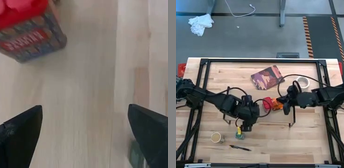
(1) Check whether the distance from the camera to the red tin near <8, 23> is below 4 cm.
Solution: No.
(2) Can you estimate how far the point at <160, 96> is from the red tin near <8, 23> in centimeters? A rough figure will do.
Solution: I'd say 30 cm.
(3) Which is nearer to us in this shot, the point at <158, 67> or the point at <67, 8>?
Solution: That's the point at <67, 8>.
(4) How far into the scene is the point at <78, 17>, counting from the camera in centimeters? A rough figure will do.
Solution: About 17 cm from the camera.
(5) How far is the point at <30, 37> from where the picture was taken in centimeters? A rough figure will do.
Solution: 11 cm.
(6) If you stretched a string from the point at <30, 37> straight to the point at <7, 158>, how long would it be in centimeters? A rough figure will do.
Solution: Close to 9 cm.
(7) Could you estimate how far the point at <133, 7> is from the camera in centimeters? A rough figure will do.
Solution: 32 cm from the camera.
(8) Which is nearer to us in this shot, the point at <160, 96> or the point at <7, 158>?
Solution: The point at <7, 158>, I think.
